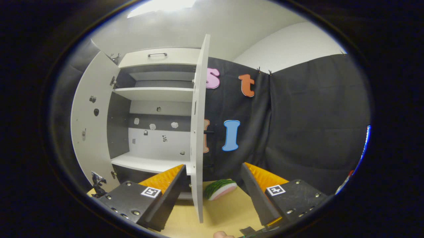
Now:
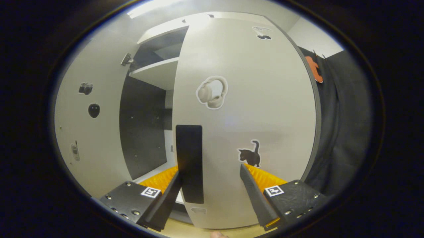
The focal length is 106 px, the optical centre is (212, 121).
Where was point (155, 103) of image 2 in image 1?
[124, 109]
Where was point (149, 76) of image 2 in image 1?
[123, 93]
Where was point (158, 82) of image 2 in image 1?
[128, 96]
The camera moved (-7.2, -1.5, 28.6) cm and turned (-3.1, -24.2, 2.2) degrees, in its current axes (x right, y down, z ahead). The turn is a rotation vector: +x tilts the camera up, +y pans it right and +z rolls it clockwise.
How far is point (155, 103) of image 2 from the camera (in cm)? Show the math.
Match in image 1: (124, 109)
Lens distortion: too large to triangulate
Estimated depth ≈ 40.4 cm
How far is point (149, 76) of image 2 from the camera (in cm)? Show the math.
Match in image 1: (123, 93)
Lens distortion: too large to triangulate
Estimated depth ≈ 27.9 cm
